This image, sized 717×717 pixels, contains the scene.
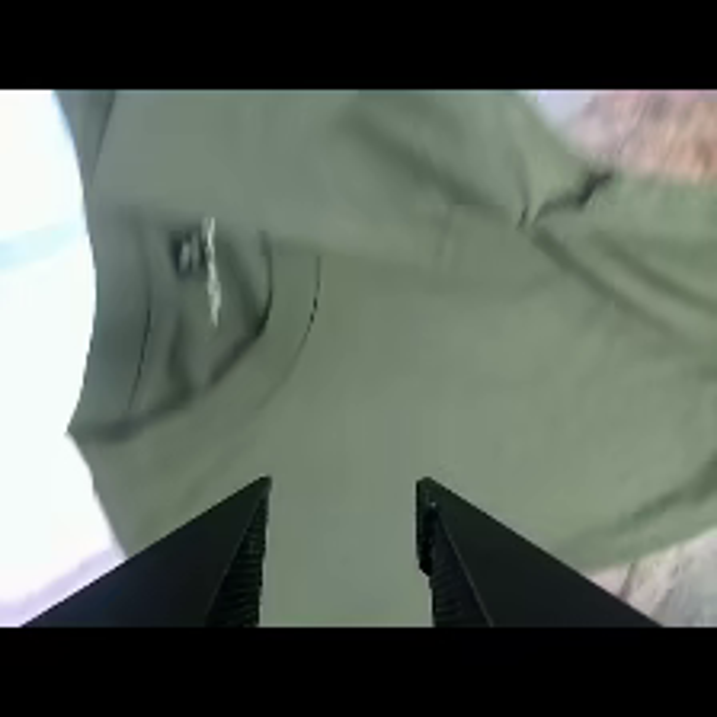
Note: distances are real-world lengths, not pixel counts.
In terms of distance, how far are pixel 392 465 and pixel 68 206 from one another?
8.15 inches

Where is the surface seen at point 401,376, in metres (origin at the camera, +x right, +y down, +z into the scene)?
(0.034, 0.003, 0.389)

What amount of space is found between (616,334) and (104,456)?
0.315m

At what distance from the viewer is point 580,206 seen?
0.425 metres

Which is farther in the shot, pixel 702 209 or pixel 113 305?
pixel 702 209

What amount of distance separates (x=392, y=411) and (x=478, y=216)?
10.9 centimetres

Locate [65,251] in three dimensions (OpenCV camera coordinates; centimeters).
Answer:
(-9.8, -4.4, 28.1)

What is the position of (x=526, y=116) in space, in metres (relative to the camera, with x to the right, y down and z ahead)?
(0.097, -0.128, 0.386)

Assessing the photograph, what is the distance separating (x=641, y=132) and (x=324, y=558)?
0.295 m

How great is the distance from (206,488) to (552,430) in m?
0.222

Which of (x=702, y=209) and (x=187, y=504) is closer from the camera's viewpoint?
(x=187, y=504)

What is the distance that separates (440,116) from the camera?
0.360 m

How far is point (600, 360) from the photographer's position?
46.8cm

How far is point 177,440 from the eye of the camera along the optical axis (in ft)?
1.079

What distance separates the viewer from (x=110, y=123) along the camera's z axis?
279 mm

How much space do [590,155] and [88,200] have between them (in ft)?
0.897

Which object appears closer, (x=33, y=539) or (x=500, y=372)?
(x=33, y=539)

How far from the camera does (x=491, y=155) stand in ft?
1.256

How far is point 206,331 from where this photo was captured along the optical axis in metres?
0.325

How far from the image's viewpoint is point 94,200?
282 millimetres

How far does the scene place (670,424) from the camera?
0.524m
